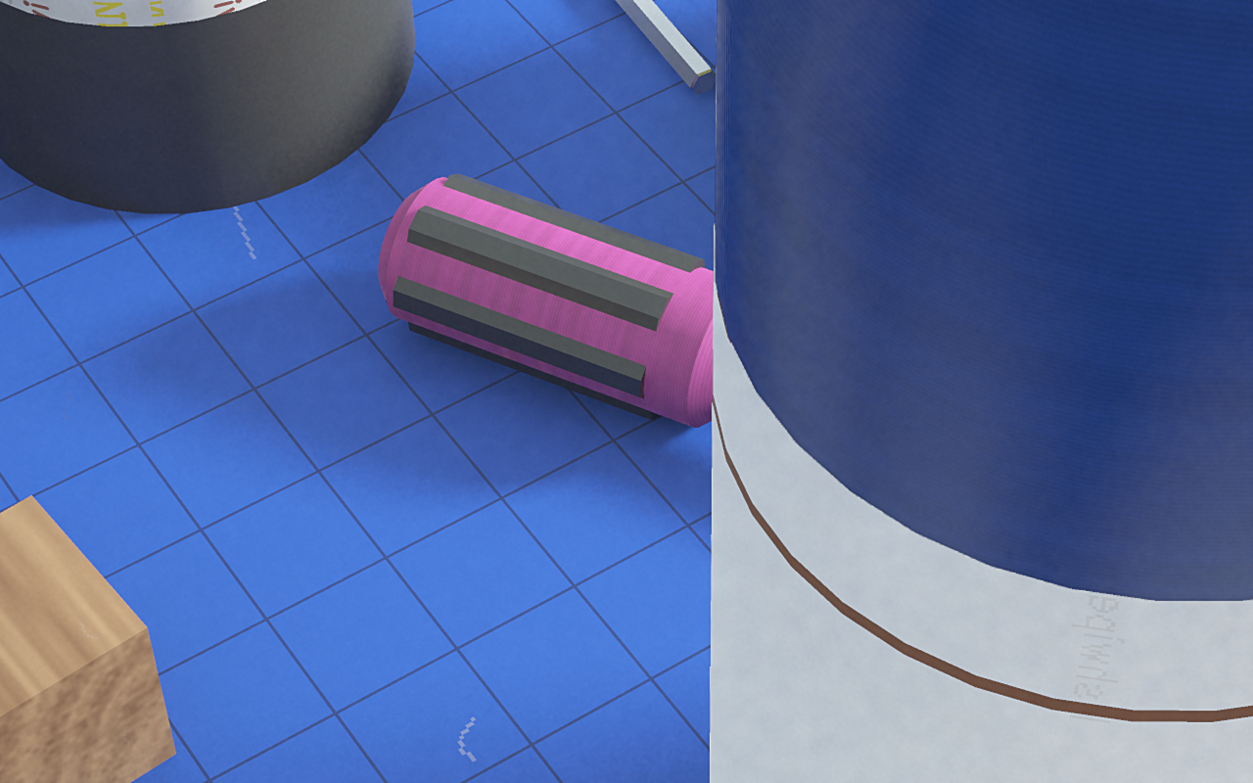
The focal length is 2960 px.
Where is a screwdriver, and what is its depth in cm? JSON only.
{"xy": [554, 297], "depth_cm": 43.3}
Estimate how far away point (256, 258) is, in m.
0.47
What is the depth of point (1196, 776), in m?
0.25
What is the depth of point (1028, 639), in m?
0.24
